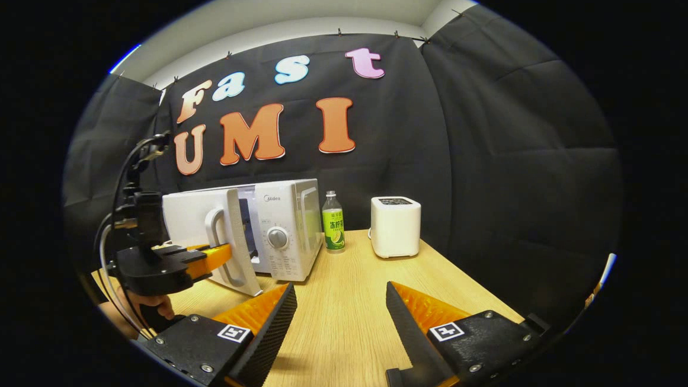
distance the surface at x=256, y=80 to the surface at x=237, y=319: 104 centimeters
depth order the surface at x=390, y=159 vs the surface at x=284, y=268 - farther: the surface at x=390, y=159
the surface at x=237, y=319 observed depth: 7 centimeters
